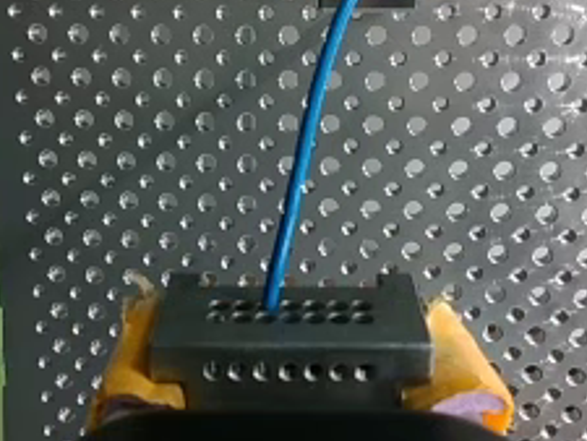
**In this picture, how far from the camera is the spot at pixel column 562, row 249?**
370 millimetres

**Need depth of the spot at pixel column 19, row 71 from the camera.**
377 millimetres

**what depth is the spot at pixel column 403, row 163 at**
367 millimetres

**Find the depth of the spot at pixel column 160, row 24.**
364 millimetres

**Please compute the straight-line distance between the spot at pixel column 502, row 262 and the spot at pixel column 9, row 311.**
253 millimetres

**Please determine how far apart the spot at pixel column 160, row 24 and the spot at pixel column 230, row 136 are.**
61 millimetres

